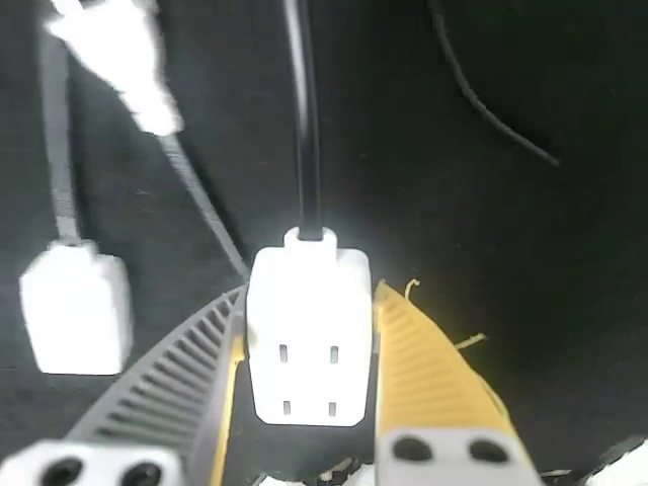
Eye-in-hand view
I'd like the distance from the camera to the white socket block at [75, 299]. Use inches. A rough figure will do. 7
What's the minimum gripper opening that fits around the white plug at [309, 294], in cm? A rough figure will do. 3
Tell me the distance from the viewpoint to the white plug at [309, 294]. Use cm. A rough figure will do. 12
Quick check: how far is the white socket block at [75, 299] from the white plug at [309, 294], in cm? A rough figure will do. 10
